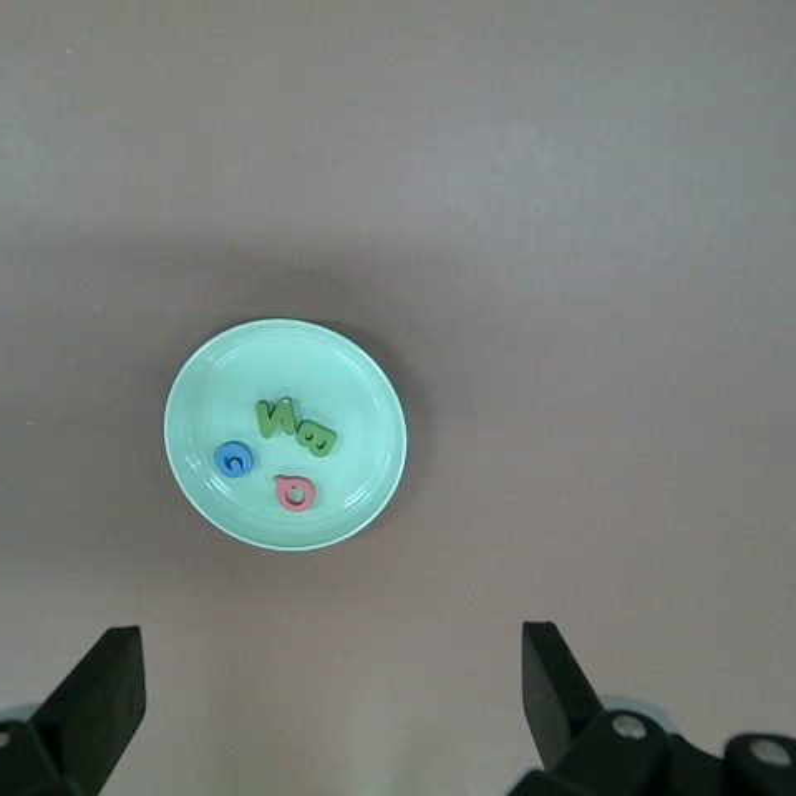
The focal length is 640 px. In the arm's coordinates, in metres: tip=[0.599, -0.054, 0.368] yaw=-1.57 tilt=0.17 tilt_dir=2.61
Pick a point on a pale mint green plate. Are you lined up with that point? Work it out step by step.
Pale mint green plate: at (262, 360)
Going straight down, the gripper lands at: (396, 355)
Offset right in the image ~ -0.109 m
Offset up in the image ~ -0.004 m
Image right, in the arm's axes = (cos(yaw), sin(yaw)) = (cos(-1.57), sin(-1.57)) = (0.001, -1.000)
Image up, in the arm's axes = (-sin(yaw), cos(yaw)) = (1.000, 0.001)
Move = offset right * image right + offset up * image up = -0.109 * (0.001, -1.000) + (-0.004) * (1.000, 0.001) = (-0.004, 0.109) m
New position = tip + move = (0.599, -0.054) + (-0.004, 0.109) = (0.595, 0.055) m
Length of the move = sqrt((-0.004)**2 + 0.109**2) = 0.109 m
Lined up (within 0.02 m)? 0.109 >= 0.02, so no
